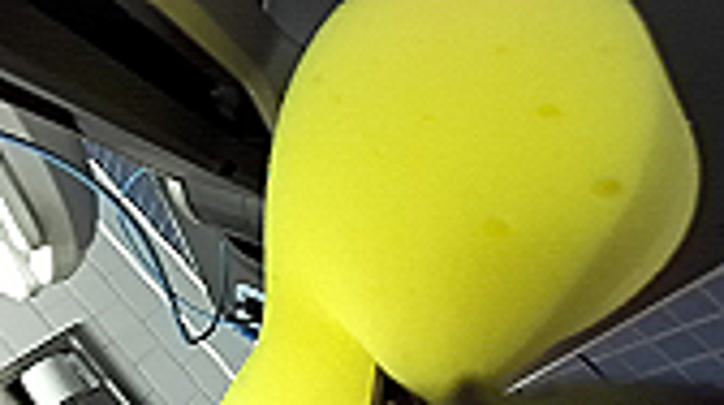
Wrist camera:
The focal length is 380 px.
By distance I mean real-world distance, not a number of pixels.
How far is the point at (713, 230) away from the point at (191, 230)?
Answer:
About 18.7 inches
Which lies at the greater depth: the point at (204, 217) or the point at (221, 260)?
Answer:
The point at (221, 260)
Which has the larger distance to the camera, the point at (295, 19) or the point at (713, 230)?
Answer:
The point at (295, 19)
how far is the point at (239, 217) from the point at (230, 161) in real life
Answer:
About 4.6 inches
